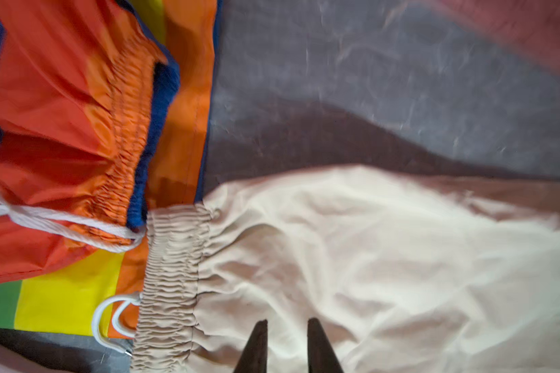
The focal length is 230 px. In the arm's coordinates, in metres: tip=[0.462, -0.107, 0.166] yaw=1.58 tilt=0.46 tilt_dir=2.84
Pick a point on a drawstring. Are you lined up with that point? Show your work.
Drawstring: pixel (29, 216)
Going straight down, the gripper lands at: (266, 257)
Error right in the image ≈ -0.166 m
Error up in the image ≈ 0.041 m
Image right, in the arm's axes = (cos(yaw), sin(yaw)) = (cos(1.58), sin(1.58)) = (-0.009, 1.000)
Image up, in the arm's axes = (-sin(yaw), cos(yaw)) = (-1.000, -0.009)
Move = error right × image right + error up × image up = -0.166 × (-0.009, 1.000) + 0.041 × (-1.000, -0.009) = (-0.040, -0.166) m
Target = tip + move = (0.462, -0.107) + (-0.040, -0.166) = (0.422, -0.273) m
Distance to move = √((-0.040)² + (-0.166)²) = 0.171 m
Lined up (within 0.02 m)? 0.171 ≥ 0.02, so no
